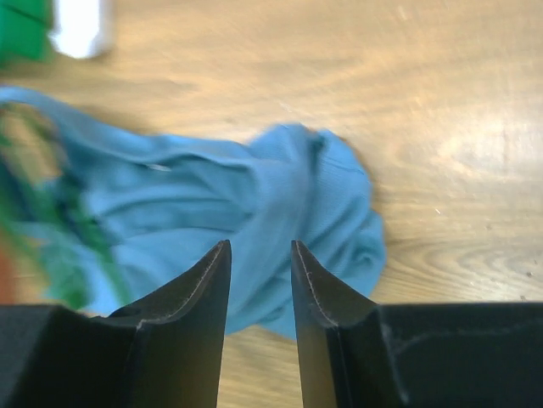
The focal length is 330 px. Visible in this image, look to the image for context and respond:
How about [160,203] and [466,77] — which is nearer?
[466,77]

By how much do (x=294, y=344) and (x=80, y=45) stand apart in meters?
0.316

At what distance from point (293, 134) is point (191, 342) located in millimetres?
158

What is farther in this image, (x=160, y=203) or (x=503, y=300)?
(x=160, y=203)

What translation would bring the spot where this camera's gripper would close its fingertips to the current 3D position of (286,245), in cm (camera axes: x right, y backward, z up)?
(1.4, -5.5, -0.4)

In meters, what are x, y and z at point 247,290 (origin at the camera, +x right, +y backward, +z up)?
(-0.017, -0.214, -0.054)

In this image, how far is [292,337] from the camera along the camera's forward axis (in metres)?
0.241

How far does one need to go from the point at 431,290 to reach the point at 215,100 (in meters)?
0.217

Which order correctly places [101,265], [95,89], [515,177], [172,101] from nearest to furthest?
[515,177] < [101,265] < [172,101] < [95,89]

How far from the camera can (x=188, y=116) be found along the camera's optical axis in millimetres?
284

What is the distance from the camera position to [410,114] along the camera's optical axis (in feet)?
0.726

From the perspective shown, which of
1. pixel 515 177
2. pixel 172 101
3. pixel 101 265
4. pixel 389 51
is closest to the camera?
pixel 515 177

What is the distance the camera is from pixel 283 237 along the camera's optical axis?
0.654 feet

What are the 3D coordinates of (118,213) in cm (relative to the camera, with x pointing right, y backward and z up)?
(-12.7, -27.1, -0.7)

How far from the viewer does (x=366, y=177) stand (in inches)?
8.46

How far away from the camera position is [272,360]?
271 mm

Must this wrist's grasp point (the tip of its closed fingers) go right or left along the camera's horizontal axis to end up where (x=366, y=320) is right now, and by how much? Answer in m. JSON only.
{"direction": "right", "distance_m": 0.017}

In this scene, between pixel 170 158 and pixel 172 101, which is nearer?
pixel 170 158

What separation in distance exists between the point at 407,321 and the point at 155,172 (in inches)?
10.94

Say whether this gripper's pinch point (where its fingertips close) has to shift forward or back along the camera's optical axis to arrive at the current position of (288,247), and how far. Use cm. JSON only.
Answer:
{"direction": "forward", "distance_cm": 5.7}

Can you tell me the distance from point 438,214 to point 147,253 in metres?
0.210

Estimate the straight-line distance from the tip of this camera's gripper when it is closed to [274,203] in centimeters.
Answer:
3.8

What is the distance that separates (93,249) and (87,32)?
19.1cm

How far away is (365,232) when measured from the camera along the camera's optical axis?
21.6cm

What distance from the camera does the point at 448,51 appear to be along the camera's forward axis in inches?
8.29

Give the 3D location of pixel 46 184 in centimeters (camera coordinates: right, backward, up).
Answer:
(-20.8, -30.2, 2.0)

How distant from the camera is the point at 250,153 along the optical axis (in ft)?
0.766
